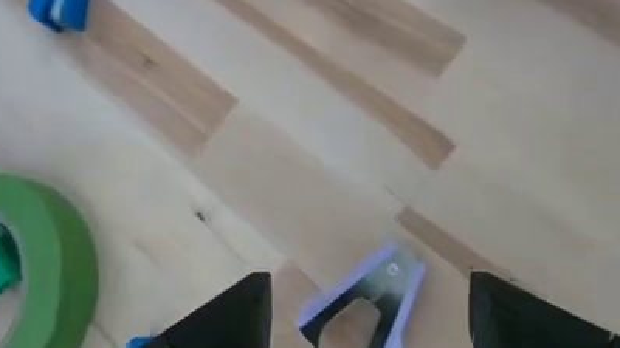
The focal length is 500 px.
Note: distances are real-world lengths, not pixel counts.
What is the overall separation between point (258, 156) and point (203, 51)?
0.068 metres

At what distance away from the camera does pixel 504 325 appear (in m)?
0.085

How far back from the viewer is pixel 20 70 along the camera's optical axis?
302mm

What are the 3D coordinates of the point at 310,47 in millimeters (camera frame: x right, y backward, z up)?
(1, -252, 62)

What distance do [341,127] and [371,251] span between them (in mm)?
60

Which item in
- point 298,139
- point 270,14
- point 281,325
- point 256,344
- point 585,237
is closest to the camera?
point 256,344

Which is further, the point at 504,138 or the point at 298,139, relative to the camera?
the point at 298,139

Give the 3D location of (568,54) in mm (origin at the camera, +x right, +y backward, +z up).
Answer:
(112, -216, 52)

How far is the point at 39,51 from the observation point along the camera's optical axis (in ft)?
0.991

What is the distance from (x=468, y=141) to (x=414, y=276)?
0.210ft

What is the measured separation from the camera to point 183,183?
0.829 ft

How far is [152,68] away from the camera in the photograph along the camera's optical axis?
27.6cm

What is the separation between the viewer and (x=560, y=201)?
7.94 inches

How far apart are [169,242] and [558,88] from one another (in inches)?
7.55

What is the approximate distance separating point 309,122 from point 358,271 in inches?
3.06

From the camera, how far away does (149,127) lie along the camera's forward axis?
0.875ft

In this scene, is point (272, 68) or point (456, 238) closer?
point (456, 238)

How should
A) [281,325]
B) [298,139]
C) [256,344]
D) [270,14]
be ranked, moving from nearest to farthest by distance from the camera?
[256,344] → [281,325] → [298,139] → [270,14]

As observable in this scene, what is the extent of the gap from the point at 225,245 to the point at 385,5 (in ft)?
0.454

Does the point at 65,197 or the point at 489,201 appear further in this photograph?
the point at 65,197

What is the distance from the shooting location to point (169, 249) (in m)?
0.246

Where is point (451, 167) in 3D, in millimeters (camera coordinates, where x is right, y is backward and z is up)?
(62, -217, 3)

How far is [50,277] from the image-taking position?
232mm
